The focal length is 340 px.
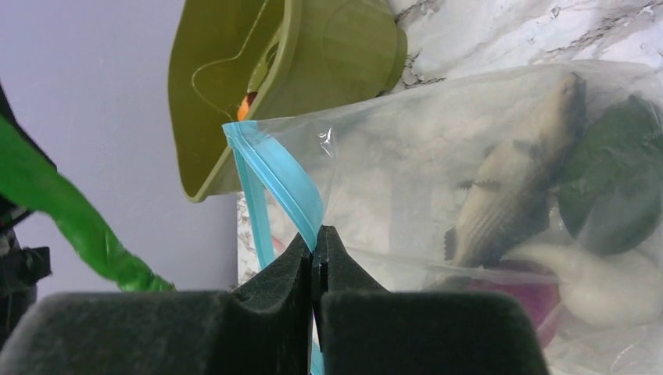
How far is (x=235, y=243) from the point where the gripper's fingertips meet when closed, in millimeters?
730

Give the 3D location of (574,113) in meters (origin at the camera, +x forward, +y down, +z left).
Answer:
(0.257, -0.059, -0.185)

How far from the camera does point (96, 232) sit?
17.0 centimetres

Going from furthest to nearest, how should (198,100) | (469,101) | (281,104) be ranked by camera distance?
1. (198,100)
2. (281,104)
3. (469,101)

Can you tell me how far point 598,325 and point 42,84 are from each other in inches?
33.11

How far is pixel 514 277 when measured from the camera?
0.28 m

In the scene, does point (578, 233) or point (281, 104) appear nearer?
point (578, 233)

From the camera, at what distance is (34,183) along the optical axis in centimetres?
15.6

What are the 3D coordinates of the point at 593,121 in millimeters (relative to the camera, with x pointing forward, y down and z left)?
(249, -51, -193)

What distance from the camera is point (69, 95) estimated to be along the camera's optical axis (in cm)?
61.6

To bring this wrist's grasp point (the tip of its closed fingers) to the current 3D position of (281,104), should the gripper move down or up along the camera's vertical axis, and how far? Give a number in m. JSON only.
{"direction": "up", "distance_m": 0.100}

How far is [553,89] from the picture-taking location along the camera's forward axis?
0.880 ft

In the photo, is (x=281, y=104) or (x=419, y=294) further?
(x=281, y=104)

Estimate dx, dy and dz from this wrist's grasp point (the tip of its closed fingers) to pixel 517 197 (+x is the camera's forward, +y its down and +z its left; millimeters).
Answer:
(126, -12, -157)

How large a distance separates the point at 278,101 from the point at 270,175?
0.689 ft

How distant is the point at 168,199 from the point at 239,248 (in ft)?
0.62

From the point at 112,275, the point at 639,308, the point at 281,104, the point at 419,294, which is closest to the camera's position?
the point at 419,294

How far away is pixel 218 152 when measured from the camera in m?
0.58

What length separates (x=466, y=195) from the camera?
29.5 centimetres

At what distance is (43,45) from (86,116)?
0.432ft

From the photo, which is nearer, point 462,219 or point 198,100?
point 462,219

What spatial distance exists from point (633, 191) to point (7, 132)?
362 mm

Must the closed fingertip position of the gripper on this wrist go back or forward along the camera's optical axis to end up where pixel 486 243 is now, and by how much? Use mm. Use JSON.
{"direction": "forward", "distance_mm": 133}

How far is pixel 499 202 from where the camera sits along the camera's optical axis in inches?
11.02

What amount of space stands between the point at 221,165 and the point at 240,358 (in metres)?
0.39

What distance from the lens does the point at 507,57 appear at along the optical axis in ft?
0.98

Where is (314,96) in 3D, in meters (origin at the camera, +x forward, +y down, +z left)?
(0.340, -0.094, 0.019)
